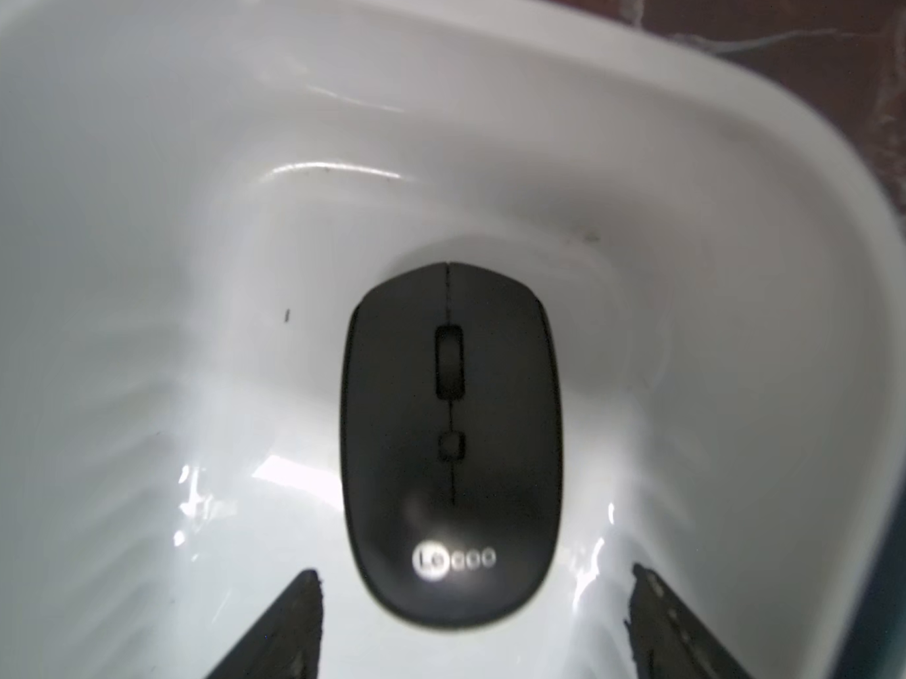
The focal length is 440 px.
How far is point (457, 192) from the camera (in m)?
0.119
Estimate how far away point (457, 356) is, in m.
0.104
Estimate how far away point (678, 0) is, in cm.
12.0
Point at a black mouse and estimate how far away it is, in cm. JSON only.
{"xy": [452, 451], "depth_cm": 10.2}
